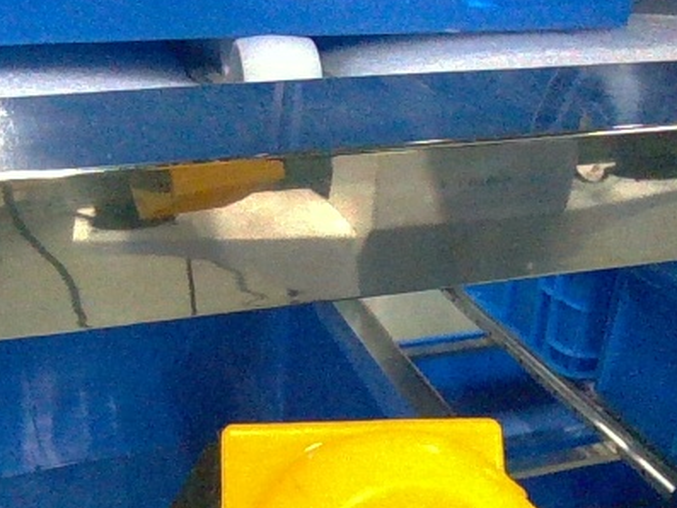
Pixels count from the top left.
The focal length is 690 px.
How far away does the deep bright-blue plastic tub near 2,471 sit from the point where this was shot?
A: 57.7 cm
B: 5.9 cm
C: 12.7 cm
D: 27.0 cm

A

Ranking the spot at 21,5 and the spot at 497,502 by distance from the camera, which comes out farther?
A: the spot at 21,5
B: the spot at 497,502

A

Give the depth of the spot at 614,0 relative to the camera.
A: 56.6 cm
B: 23.9 cm
C: 36.8 cm
D: 15.5 cm

B

the spot at 490,28 vs the spot at 321,430, which is further away
A: the spot at 321,430
B: the spot at 490,28

B

Distance from camera to the spot at 256,471: does it exceed 4 cm?
A: Yes
B: No

A

In this picture, how far from the camera is the spot at 304,498?
A: 6.3 cm
B: 4.2 cm

A

